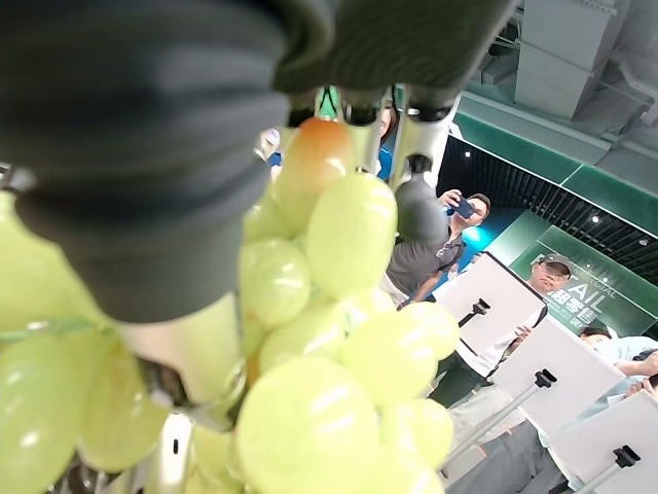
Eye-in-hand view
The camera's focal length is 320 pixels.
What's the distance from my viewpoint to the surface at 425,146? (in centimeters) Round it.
It's roughly 13 centimeters from the lens.

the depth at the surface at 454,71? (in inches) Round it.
Around 3 inches.

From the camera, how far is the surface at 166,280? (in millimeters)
It's about 52 millimeters away.

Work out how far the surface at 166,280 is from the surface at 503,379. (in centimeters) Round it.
Around 118 centimeters, point to point.

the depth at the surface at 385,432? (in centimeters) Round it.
Approximately 8 centimeters.

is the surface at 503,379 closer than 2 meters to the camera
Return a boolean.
true

